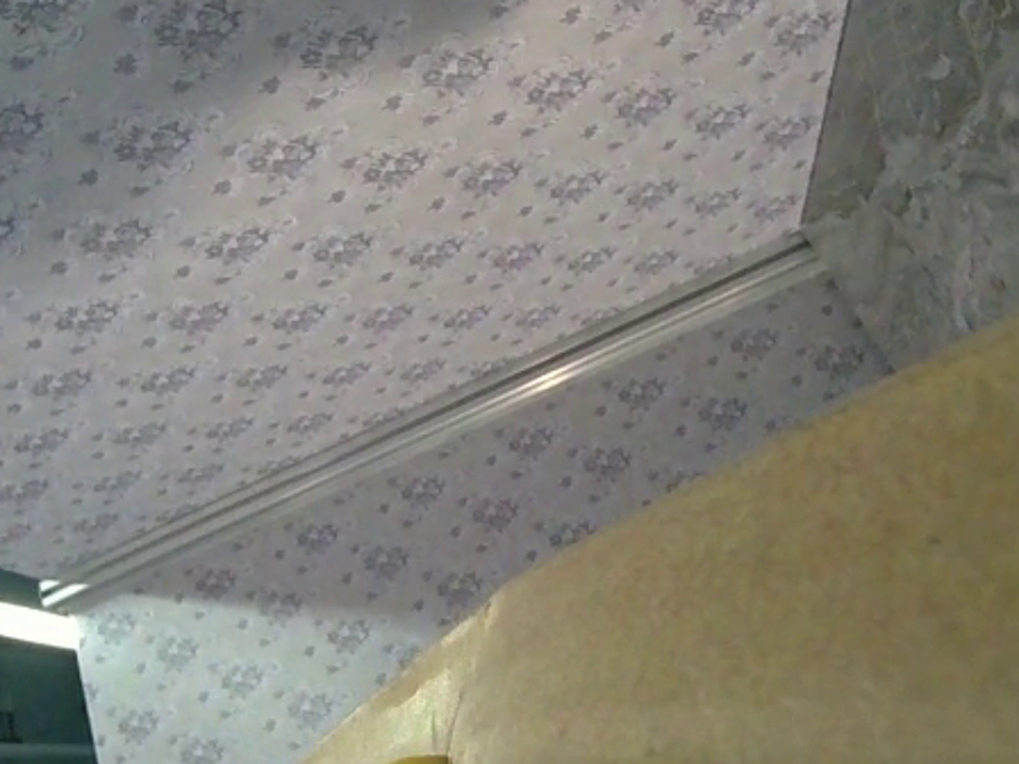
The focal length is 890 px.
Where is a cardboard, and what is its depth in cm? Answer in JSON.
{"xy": [817, 731], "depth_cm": 6.4}
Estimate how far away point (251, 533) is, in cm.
101.9
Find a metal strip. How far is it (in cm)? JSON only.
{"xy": [783, 264], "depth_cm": 94.2}
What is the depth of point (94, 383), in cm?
74.9
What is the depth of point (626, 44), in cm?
61.9
